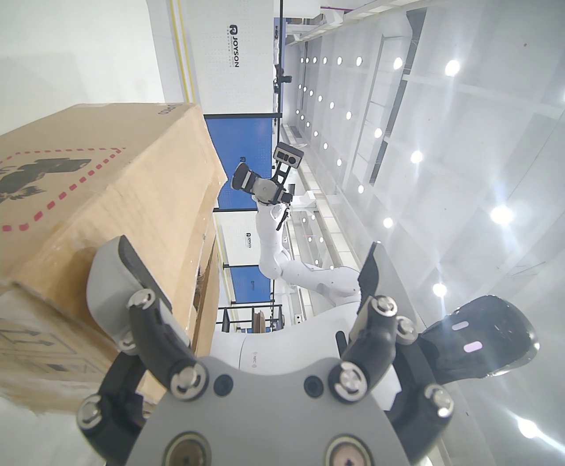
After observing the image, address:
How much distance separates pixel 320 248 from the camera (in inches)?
269.07

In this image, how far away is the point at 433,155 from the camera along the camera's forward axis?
417.8cm

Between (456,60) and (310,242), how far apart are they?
17.570 feet

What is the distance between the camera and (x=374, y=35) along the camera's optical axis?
5.077 metres

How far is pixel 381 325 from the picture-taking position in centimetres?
7.3

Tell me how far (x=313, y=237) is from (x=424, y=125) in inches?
161.20

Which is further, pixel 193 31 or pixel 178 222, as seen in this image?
pixel 193 31

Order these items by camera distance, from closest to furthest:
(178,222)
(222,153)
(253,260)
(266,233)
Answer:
(178,222) → (266,233) → (222,153) → (253,260)

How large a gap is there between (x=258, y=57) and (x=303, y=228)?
5471 millimetres

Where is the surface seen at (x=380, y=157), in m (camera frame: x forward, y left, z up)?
(5.660, -2.999, 2.169)

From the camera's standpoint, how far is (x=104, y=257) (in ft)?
0.270

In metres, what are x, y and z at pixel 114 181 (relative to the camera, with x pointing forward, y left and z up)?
(0.111, 0.084, 0.030)

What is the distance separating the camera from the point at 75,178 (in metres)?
0.111

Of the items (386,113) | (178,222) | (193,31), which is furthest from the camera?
(386,113)

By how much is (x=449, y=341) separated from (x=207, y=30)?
10.016 ft

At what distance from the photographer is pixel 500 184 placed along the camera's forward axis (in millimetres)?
3020

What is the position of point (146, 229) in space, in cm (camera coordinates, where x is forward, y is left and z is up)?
(13.4, 7.9, 0.5)

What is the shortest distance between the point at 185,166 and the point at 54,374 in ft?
0.624

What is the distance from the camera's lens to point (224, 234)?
150.49 inches

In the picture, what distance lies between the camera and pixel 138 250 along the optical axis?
12.2 centimetres

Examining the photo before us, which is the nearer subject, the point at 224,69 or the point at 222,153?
the point at 224,69

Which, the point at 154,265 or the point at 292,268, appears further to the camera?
the point at 292,268

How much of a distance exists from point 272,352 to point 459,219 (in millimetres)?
4710
